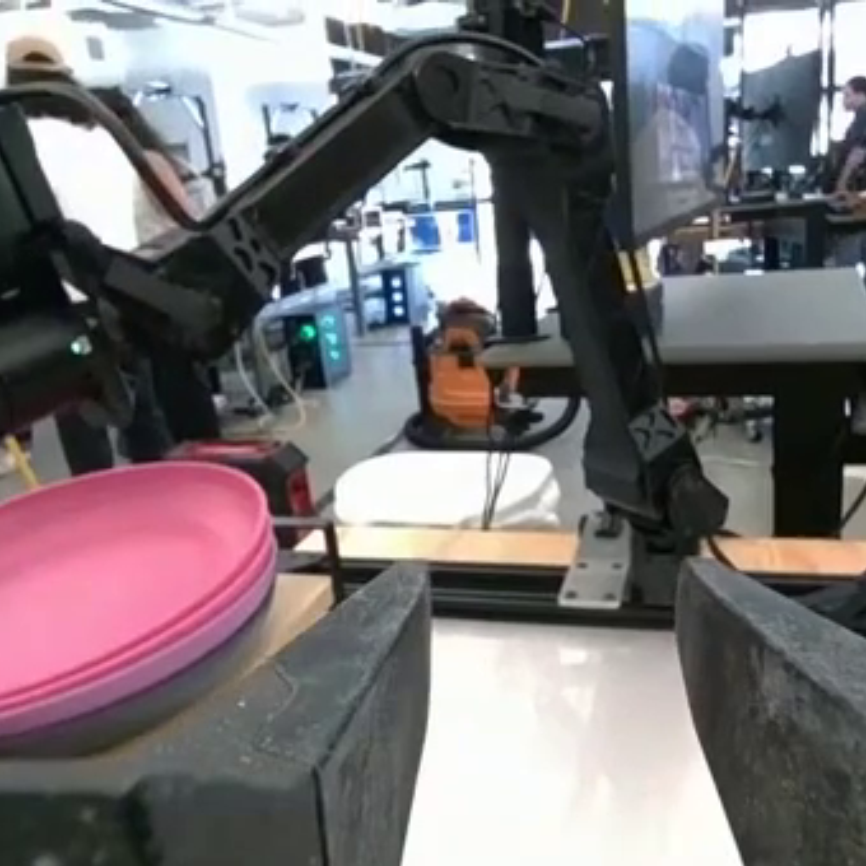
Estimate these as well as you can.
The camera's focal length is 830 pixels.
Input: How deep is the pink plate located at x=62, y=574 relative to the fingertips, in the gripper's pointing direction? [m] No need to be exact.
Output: ~0.26 m
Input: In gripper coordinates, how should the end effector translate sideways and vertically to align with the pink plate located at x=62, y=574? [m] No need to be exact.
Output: 0.22 m to the left / 0.13 m down
